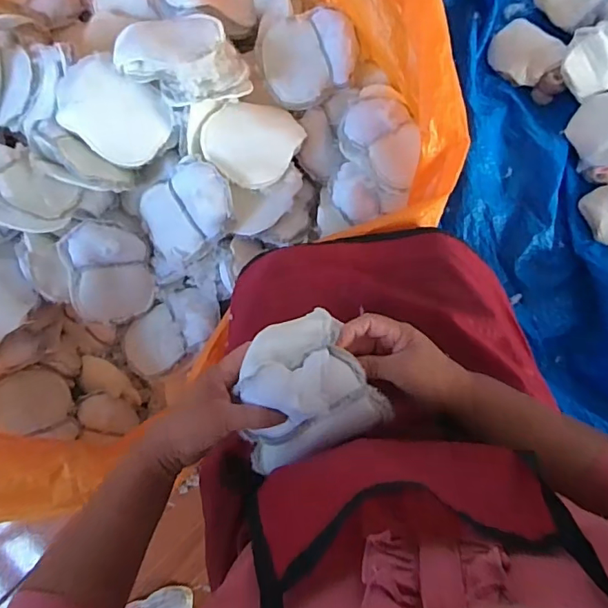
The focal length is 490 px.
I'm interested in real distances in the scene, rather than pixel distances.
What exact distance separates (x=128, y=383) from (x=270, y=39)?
65.1 cm

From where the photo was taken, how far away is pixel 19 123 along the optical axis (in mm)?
868

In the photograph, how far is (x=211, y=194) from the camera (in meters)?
0.747

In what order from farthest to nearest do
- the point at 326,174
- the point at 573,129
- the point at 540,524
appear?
the point at 573,129 → the point at 326,174 → the point at 540,524

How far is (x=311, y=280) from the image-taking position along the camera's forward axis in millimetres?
660

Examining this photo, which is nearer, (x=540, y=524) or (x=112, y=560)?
(x=540, y=524)

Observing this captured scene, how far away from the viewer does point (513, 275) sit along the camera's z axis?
3.202 ft

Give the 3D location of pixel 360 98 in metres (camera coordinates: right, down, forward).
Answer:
(0.097, -0.354, 0.842)

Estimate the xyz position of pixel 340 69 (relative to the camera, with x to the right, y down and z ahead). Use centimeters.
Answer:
(6.3, -39.9, 83.2)

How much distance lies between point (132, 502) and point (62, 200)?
51.6 cm

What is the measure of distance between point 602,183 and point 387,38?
1.657 ft

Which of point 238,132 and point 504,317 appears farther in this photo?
point 238,132

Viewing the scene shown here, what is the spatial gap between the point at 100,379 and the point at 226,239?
1.132ft

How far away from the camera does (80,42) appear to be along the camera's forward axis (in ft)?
3.123

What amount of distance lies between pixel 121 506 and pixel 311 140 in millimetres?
672

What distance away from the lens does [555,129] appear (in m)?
0.975

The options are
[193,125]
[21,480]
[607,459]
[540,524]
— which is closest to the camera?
[540,524]

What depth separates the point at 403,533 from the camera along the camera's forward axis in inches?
12.40

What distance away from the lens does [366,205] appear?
81.8 cm

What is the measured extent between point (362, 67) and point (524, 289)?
0.524 metres

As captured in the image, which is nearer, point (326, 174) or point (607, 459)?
point (607, 459)

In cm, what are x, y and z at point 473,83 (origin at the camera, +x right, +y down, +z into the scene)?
(34.0, -44.3, 98.0)

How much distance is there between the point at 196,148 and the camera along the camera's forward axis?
0.788 metres
